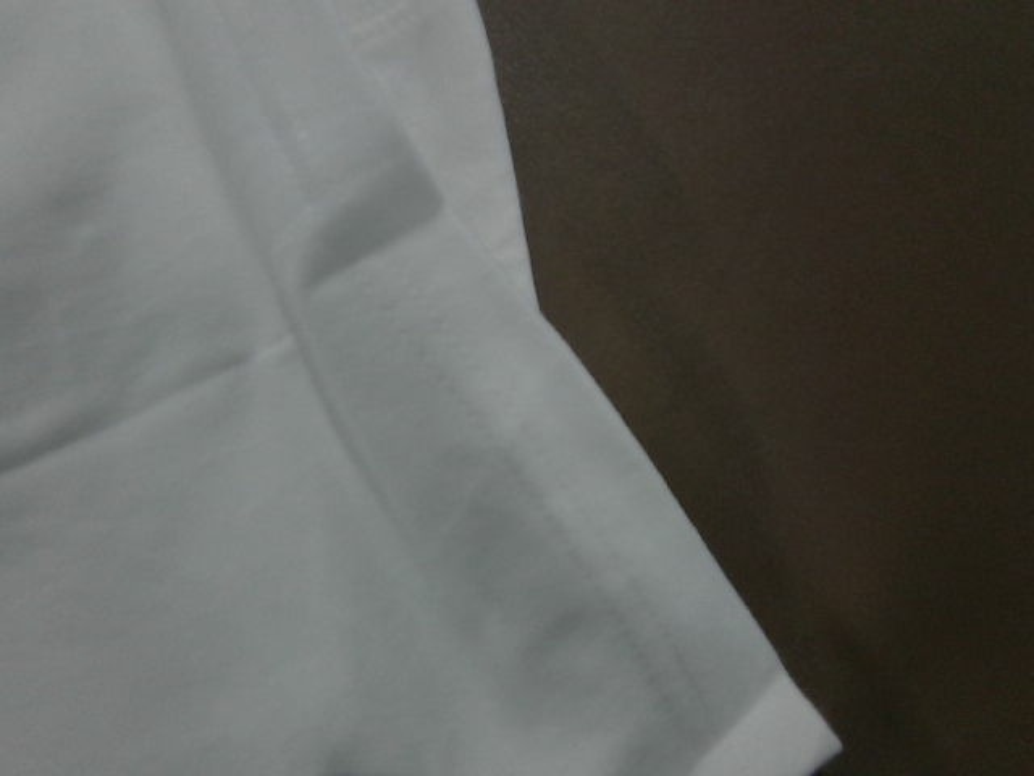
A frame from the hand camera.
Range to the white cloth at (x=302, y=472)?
0.144 metres.
